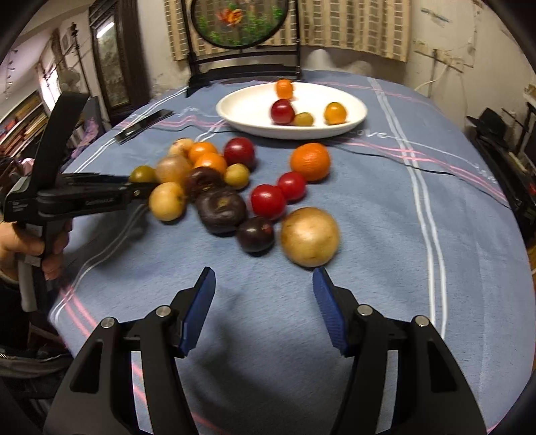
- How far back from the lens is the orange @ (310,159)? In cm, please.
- Maybe 19.6 cm.
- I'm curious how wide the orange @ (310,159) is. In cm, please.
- roughly 4.2 cm
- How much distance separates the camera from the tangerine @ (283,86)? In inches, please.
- The depth is 13.6 in.
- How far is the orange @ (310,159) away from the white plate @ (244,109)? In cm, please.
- Best guess: 23.5 cm.
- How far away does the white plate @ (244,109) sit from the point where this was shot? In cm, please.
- The camera is 35.6 cm from the white plate @ (244,109).
